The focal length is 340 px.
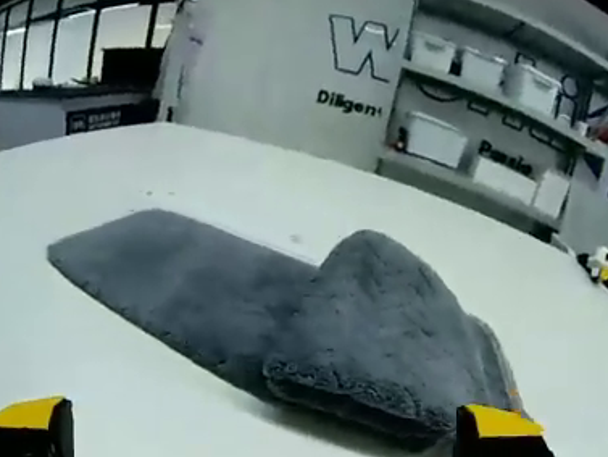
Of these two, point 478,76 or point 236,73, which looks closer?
point 478,76

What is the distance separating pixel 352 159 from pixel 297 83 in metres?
0.728

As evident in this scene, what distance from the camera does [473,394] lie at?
198 mm

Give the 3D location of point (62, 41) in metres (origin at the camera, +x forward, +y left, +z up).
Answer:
(3.356, 3.236, 2.754)

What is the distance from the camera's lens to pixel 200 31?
238.5 centimetres

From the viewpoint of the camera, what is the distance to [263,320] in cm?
26.3

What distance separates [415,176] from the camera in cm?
242.5

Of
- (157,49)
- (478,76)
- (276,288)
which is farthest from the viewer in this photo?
(157,49)

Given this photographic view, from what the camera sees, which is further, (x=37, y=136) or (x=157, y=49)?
(x=157, y=49)

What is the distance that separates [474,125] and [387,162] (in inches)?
29.77

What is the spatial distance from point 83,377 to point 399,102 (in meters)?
2.577

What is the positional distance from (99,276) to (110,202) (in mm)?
204

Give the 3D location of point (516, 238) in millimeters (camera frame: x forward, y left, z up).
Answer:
(804, -586, -15)

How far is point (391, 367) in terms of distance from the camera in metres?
0.198

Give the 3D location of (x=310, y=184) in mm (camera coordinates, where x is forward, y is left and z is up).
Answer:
(709, -14, 91)

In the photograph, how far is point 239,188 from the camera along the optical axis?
0.586 metres

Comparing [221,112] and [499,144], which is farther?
[221,112]

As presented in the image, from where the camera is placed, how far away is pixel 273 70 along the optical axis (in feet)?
8.124

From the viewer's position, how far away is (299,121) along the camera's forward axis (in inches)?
102.57

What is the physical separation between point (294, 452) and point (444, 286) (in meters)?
0.195

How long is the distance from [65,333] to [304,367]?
175mm

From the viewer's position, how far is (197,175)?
1.998 feet

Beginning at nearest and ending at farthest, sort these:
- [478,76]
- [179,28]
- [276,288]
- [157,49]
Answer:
1. [276,288]
2. [478,76]
3. [179,28]
4. [157,49]
